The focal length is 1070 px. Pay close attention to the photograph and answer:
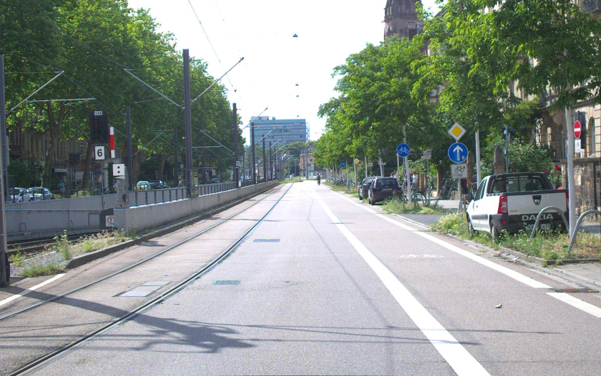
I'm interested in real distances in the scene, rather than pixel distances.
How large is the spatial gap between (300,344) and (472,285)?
230 inches

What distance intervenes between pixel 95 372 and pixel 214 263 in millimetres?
10742

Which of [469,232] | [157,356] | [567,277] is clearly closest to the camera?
[157,356]

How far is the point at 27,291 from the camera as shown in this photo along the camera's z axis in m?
15.0

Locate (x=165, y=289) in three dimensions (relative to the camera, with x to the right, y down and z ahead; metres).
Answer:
(-1.82, 1.43, 14.67)

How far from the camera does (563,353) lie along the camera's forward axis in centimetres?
917

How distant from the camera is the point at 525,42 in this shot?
739 inches

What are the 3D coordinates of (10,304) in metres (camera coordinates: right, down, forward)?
(-3.59, 1.49, 13.39)

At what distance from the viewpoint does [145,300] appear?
13.4 m

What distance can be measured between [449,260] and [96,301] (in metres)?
8.44

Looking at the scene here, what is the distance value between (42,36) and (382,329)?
172 feet

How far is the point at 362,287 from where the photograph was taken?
14797 millimetres

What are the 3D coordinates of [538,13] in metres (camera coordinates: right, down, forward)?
(4.30, -3.04, 19.24)

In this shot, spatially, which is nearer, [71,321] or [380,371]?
[380,371]

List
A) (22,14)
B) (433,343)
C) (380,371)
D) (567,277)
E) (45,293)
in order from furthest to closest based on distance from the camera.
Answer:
(22,14) → (567,277) → (45,293) → (433,343) → (380,371)

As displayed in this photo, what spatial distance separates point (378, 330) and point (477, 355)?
5.53 feet

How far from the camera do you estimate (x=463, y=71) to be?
1172 inches

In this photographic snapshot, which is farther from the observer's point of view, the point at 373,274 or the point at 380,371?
the point at 373,274

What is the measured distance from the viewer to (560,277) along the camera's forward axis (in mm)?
16221

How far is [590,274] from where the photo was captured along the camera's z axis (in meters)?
16.1

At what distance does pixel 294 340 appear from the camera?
10.1 meters

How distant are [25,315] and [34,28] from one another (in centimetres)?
5038

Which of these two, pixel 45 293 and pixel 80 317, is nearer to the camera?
pixel 80 317
